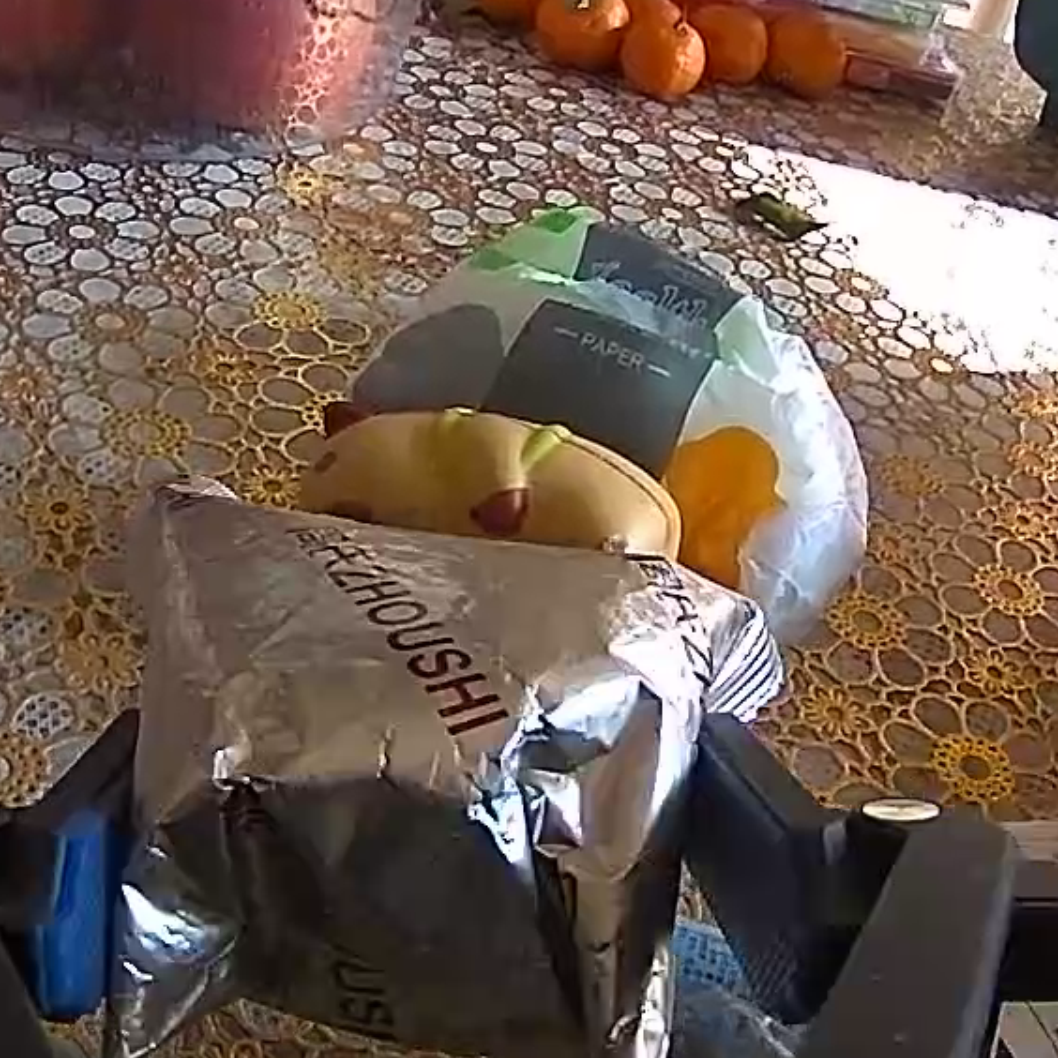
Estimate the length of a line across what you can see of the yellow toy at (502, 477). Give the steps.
Physical size: about 7.1 cm
Edge pixels: (315, 456), (675, 497)
Apparent size = sqrt((675 - 315)^2 + (497 - 456)^2) = 362 px
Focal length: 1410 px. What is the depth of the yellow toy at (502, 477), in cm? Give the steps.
Distance from the camera = focal length * physical size / apparent size = 1410 * 7.1 / 362 = 27.7 cm
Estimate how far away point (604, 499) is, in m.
0.262
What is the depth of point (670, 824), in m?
0.123
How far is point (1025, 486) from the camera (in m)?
0.379
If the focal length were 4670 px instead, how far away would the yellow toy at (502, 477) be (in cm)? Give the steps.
Distance from the camera = focal length * physical size / apparent size = 4670 * 7.1 / 362 = 91.6 cm
